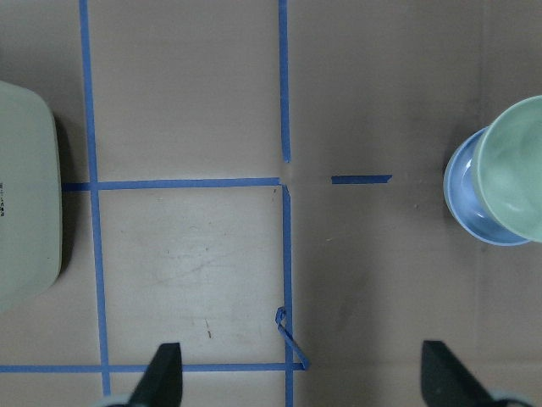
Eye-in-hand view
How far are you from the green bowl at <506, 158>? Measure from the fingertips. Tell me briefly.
Roughly 314 millimetres.
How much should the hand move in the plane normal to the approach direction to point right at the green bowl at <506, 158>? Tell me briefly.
Move 210 millimetres right and 78 millimetres up.
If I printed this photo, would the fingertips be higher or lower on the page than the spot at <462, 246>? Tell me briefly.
The fingertips are lower in the photo.
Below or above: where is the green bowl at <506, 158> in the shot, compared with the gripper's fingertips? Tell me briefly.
The green bowl at <506, 158> appears above the gripper's fingertips in the shot.
